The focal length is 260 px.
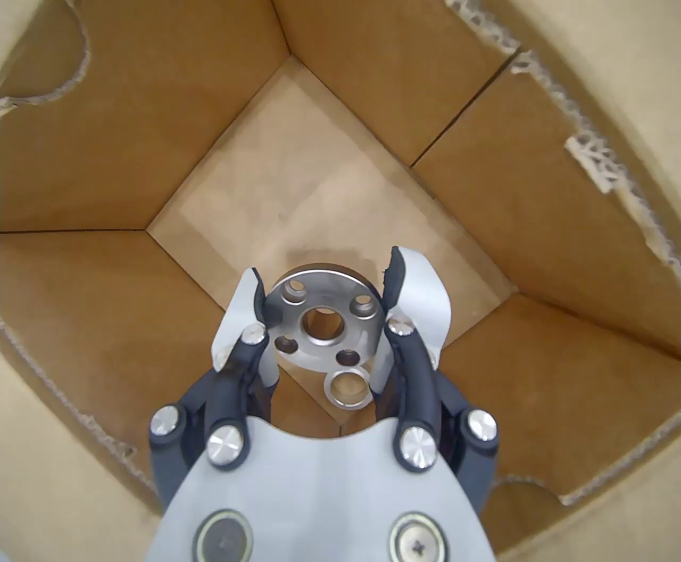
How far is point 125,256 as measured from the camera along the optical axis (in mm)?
202

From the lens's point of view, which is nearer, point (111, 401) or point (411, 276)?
point (411, 276)

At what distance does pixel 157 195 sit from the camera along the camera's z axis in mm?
229

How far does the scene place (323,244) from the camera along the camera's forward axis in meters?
0.23

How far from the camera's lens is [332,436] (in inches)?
9.51

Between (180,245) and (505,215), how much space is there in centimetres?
27.0

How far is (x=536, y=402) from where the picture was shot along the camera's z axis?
0.14 m

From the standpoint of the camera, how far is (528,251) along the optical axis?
0.15 metres

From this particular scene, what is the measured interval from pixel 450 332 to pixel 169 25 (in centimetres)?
29.7

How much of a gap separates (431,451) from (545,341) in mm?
170

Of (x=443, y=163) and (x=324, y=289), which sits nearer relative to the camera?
(x=324, y=289)

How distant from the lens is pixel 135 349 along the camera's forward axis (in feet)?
0.52

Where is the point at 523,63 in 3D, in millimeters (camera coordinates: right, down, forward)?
(58, -62, 68)

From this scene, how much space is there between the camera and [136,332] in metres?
0.17

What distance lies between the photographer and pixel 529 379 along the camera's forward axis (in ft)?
0.50

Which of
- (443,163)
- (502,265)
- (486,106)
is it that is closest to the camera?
(486,106)

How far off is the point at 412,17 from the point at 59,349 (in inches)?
8.77

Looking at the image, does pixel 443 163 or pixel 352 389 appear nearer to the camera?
pixel 443 163

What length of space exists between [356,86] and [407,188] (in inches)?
3.49

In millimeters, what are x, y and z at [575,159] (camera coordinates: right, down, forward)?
(81, -37, 76)

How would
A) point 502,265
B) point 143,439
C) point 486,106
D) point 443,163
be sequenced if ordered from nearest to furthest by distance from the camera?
1. point 486,106
2. point 143,439
3. point 443,163
4. point 502,265

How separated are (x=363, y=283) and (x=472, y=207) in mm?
116

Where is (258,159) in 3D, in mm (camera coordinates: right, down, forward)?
(-66, -101, 227)
